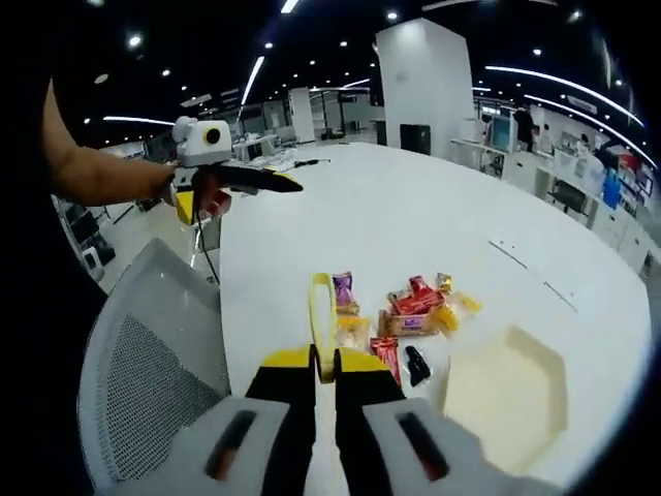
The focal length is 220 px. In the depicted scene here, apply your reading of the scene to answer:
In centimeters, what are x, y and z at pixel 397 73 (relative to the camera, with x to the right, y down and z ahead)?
(100.7, -254.1, 222.7)

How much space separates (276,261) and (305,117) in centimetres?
656.7

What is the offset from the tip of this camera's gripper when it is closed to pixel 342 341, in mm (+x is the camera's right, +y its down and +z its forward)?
(9, 61, 135)

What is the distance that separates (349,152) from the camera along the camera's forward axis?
1388mm

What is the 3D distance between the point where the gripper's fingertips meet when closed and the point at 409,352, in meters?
0.164

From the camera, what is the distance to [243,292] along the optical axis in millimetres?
379

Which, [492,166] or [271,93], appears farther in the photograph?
[271,93]

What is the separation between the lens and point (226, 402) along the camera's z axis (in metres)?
0.054

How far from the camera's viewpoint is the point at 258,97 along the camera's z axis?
509.8 cm

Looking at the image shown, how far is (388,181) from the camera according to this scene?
0.792 m

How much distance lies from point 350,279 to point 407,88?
313.3 cm

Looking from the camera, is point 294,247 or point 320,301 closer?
point 320,301

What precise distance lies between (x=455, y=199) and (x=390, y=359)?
586 mm

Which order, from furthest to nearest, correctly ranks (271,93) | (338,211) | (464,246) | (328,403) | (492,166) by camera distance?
(271,93)
(492,166)
(338,211)
(464,246)
(328,403)

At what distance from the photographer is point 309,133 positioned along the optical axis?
5.854 meters

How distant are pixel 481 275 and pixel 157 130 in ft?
22.404

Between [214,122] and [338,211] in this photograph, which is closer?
[214,122]

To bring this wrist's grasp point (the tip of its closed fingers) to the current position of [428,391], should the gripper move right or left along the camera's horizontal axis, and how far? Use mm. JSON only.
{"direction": "right", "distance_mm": 109}

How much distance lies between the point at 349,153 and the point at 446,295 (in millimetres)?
1263

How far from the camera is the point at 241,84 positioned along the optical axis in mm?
3893

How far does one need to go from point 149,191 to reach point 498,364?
0.576 meters

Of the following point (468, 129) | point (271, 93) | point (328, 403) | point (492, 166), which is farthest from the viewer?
point (271, 93)

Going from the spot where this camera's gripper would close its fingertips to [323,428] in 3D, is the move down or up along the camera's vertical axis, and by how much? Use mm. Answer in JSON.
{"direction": "down", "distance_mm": 140}

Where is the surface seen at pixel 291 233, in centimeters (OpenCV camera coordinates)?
(-8.8, -4.5, 54.0)

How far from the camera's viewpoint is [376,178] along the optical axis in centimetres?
83.7

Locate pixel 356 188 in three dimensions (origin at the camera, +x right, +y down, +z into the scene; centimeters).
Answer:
(10.7, -22.3, 75.1)

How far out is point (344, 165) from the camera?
3.486 ft
